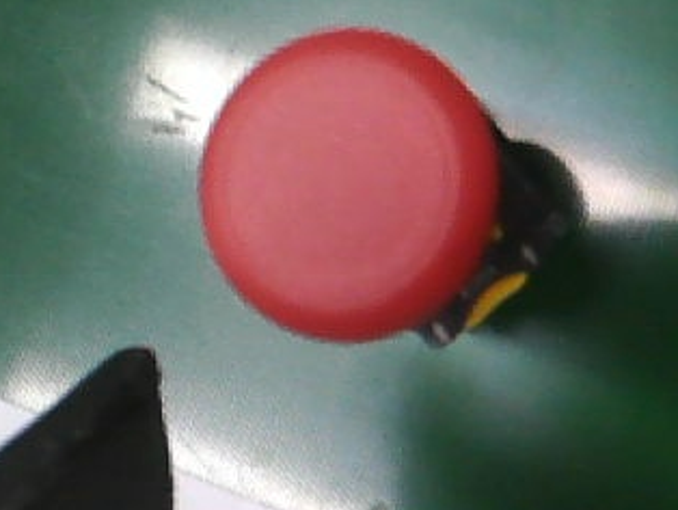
What's the distance from my viewpoint to pixel (251, 435)? A rough figure will do. Write numbers in words. twenty-one centimetres
What's the z-distance of pixel (538, 286) from the camera? A rough figure will do. Write numbers in words. twenty centimetres
How far does pixel (473, 7) lie from the point of view of this shot? A rough figure will do. Write numbers in words. twenty centimetres
Can you tell me whether pixel (11, 154) or pixel (635, 9) is closer to the camera? pixel (635, 9)
